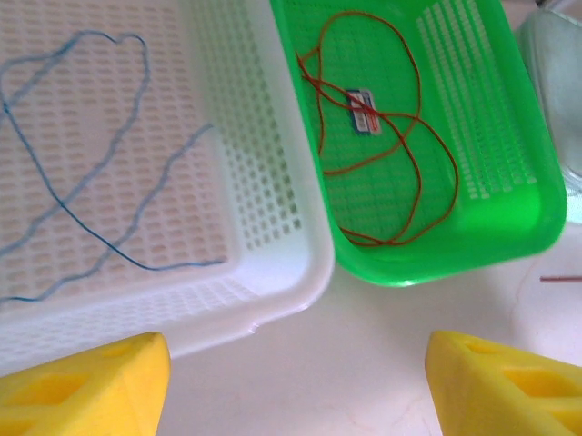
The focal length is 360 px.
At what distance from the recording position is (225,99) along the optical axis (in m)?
0.30

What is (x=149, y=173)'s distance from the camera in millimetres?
297

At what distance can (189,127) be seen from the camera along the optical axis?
0.32 m

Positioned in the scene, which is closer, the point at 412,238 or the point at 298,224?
the point at 298,224

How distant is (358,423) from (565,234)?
0.38 m

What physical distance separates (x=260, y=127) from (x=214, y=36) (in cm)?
10.7

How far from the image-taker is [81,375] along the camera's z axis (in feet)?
0.23

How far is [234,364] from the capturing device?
0.29 meters

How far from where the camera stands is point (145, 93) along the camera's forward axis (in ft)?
1.02

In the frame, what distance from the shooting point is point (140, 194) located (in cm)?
29.0

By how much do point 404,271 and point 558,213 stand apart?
187 mm

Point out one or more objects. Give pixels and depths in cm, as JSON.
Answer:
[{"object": "white basket", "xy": [273, 291], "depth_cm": 21.5}]

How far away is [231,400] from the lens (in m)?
0.28

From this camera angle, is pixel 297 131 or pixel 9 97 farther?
pixel 9 97

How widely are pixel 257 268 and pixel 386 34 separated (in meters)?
0.34

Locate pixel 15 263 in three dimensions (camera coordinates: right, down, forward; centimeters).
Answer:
(-19.4, 3.3, 24.9)

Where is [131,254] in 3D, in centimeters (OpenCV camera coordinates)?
(-12.4, 2.9, 27.7)

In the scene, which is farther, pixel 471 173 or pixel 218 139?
pixel 471 173
